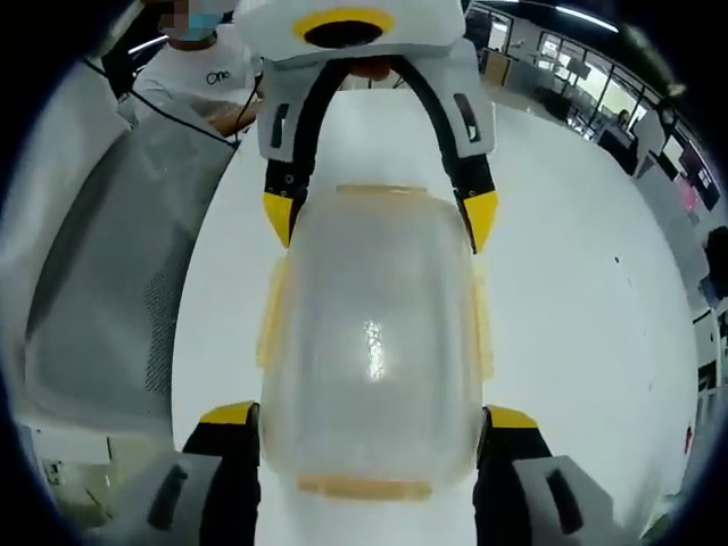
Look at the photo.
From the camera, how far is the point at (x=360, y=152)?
It's about 289 mm away.
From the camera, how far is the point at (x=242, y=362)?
It's about 179 mm away.
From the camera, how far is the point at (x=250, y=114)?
It's about 515 mm away.
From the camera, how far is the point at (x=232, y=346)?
It's about 185 mm away.
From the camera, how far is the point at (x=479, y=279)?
It's about 205 mm away.
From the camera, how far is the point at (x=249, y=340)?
It's about 187 mm away.
